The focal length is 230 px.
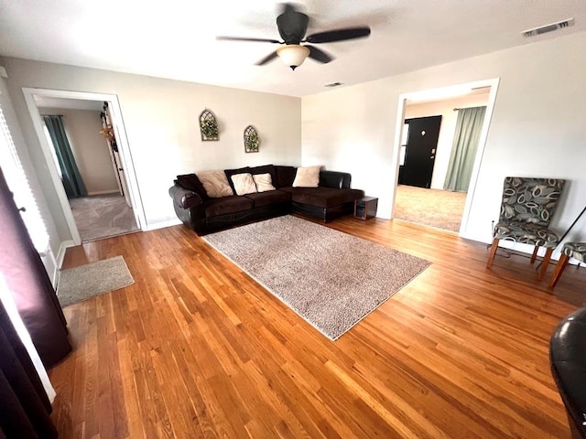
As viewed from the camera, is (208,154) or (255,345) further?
(208,154)

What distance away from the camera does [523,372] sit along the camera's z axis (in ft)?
4.75

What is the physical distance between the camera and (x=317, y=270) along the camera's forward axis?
2.62 meters

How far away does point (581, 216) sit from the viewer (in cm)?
256

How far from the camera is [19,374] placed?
1010mm

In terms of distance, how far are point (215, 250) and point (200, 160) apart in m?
2.06

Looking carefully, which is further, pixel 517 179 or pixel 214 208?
pixel 214 208

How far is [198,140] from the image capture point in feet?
14.0

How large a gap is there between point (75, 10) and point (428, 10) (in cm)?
283

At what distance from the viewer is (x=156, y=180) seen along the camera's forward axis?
3.95 m

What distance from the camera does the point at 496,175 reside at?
10.1 feet

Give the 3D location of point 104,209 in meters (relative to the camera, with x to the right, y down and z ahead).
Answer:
(-4.31, -0.22, 5.29)

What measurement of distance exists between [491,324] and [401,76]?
3668 millimetres

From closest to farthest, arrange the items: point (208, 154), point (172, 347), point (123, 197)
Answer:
point (172, 347), point (208, 154), point (123, 197)

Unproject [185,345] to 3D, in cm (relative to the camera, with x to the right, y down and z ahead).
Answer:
(-79, 92, 169)

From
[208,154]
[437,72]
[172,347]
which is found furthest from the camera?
[208,154]

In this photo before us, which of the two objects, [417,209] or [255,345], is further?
[417,209]

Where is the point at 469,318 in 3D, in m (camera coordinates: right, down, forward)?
(1.45, 0.82, 1.89)

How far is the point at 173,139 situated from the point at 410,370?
4.46 metres

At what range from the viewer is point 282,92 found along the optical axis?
5.00 m

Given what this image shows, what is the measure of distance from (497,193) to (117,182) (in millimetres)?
9432

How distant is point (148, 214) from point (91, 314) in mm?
2265

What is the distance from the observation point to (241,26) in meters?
2.13
